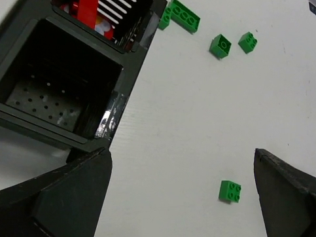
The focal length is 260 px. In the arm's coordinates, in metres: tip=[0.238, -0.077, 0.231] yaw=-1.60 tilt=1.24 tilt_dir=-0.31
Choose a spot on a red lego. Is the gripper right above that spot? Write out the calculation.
Red lego: at (88, 6)
Spot straight below the gripper: (75, 173)
Error right in the picture ≈ -0.032 m (as if seen from straight overhead; perspective puts the point's pixel right of the landing spot)
Error up in the picture ≈ 0.169 m
Picture right, in the arm's axes = (cos(yaw), sin(yaw)) = (cos(-1.60), sin(-1.60)) = (-0.029, -1.000)
Picture up, in the arm's axes = (-sin(yaw), cos(yaw)) = (1.000, -0.029)
Move = error right * picture right + error up * picture up = -0.032 * (-0.029, -1.000) + 0.169 * (1.000, -0.029) = (0.170, 0.027) m
New position = tip + move = (0.238, -0.077) + (0.170, 0.027) = (0.408, -0.050) m
Length of the move = sqrt(0.170^2 + 0.027^2) = 0.172 m
Lined up (within 0.02 m)? 0.172 >= 0.02, so no
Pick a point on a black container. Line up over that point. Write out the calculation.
Black container: at (58, 83)
Spot straight below the gripper: (75, 173)
Error right in the picture ≈ -0.038 m
Error up in the picture ≈ 0.102 m
Picture right, in the arm's axes = (cos(yaw), sin(yaw)) = (cos(-1.60), sin(-1.60)) = (-0.029, -1.000)
Picture up, in the arm's axes = (-sin(yaw), cos(yaw)) = (1.000, -0.029)
Move = error right * picture right + error up * picture up = -0.038 * (-0.029, -1.000) + 0.102 * (1.000, -0.029) = (0.103, 0.035) m
New position = tip + move = (0.238, -0.077) + (0.103, 0.035) = (0.341, -0.042) m
Length of the move = sqrt(0.103^2 + 0.035^2) = 0.109 m
Lined up already (within 0.02 m)? 0.109 >= 0.02, so no
